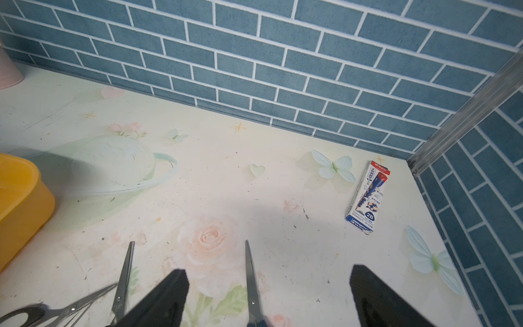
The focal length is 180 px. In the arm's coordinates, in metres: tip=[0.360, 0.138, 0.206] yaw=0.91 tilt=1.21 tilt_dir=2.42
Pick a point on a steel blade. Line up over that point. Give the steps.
Steel blade: pixel (252, 283)
Where the gripper would land: (241, 319)
Error right in the image ≈ 0.013 m
Error up in the image ≈ 0.039 m
Image right, in the arm's axes = (cos(yaw), sin(yaw)) = (cos(0.91), sin(0.91)) = (0.614, 0.790)
Image up, in the arm's axes = (-sin(yaw), cos(yaw)) = (-0.790, 0.614)
Move = error right × image right + error up × image up = 0.013 × (0.614, 0.790) + 0.039 × (-0.790, 0.614) = (-0.023, 0.034) m
Target = tip + move = (0.360, 0.138) + (-0.023, 0.034) = (0.337, 0.172) m
Length of the move = √((-0.023)² + 0.034²) = 0.041 m
Lined up before moving (within 0.02 m)? 0.041 ≥ 0.02, so no
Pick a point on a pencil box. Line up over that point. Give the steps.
Pencil box: pixel (367, 195)
Where the gripper would land: (241, 319)
Error right in the image ≈ 0.249 m
Error up in the image ≈ 0.200 m
Image right, in the arm's axes = (cos(yaw), sin(yaw)) = (cos(0.91), sin(0.91)) = (0.614, 0.790)
Image up, in the arm's axes = (-sin(yaw), cos(yaw)) = (-0.790, 0.614)
Move = error right × image right + error up × image up = 0.249 × (0.614, 0.790) + 0.200 × (-0.790, 0.614) = (-0.005, 0.320) m
Target = tip + move = (0.360, 0.138) + (-0.005, 0.320) = (0.355, 0.458) m
Length of the move = √((-0.005)² + 0.320²) = 0.320 m
Lined up before moving (within 0.02 m)? 0.320 ≥ 0.02, so no
